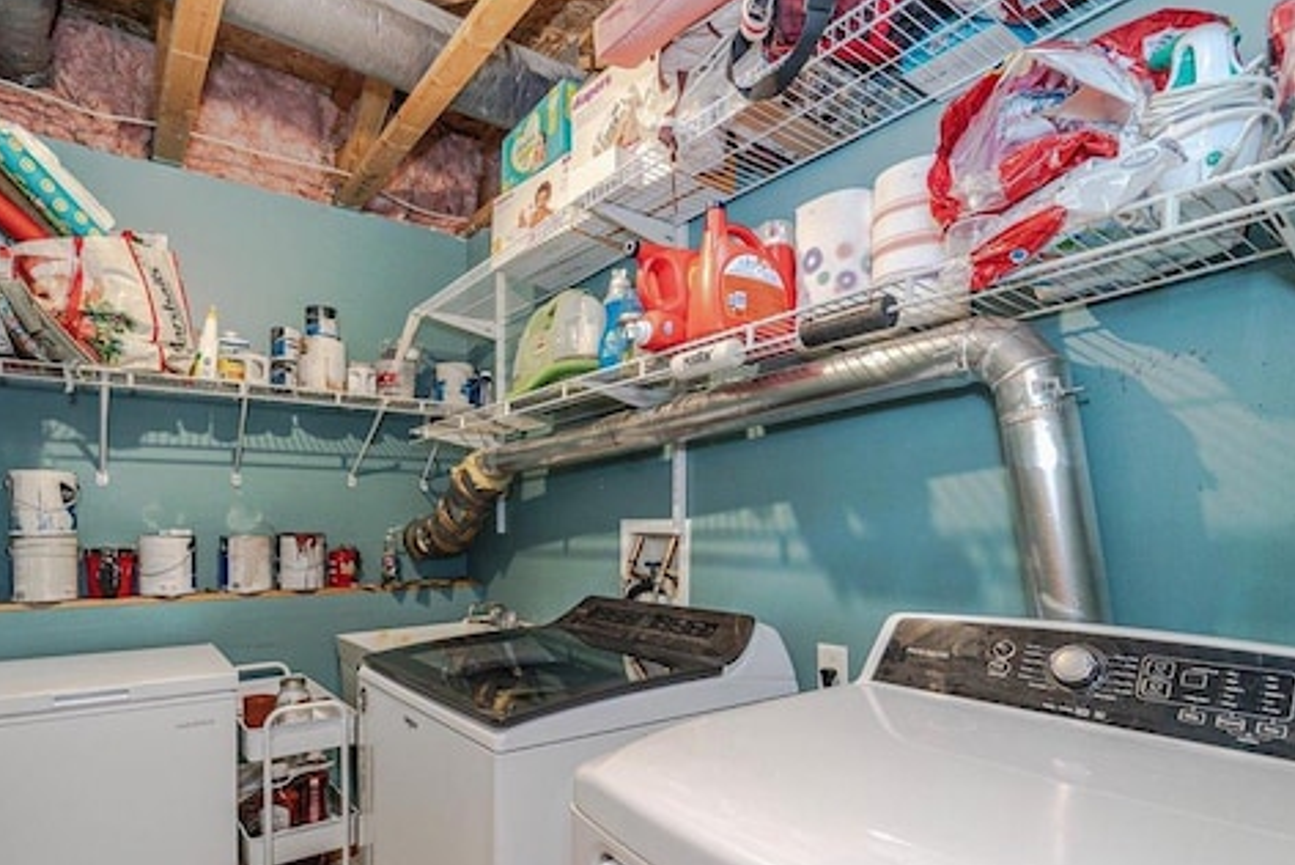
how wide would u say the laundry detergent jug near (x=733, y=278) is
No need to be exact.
roughly 0.2 metres

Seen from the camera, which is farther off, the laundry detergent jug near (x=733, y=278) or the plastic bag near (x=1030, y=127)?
the laundry detergent jug

